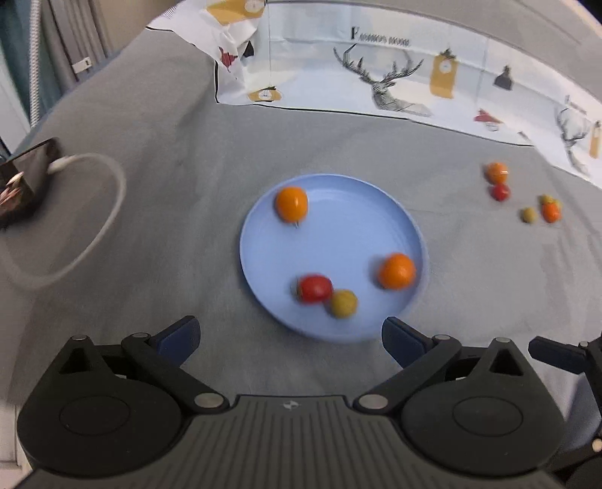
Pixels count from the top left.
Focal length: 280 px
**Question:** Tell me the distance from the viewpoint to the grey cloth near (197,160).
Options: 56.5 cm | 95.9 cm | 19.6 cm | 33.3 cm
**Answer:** 33.3 cm

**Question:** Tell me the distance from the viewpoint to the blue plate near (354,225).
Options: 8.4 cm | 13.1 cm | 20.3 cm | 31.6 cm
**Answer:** 31.6 cm

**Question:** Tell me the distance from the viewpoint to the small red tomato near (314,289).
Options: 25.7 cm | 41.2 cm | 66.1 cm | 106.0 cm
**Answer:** 25.7 cm

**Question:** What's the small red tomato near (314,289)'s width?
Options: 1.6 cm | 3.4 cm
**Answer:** 3.4 cm

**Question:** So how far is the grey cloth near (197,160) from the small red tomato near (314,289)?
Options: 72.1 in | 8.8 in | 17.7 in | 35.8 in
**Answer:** 8.8 in

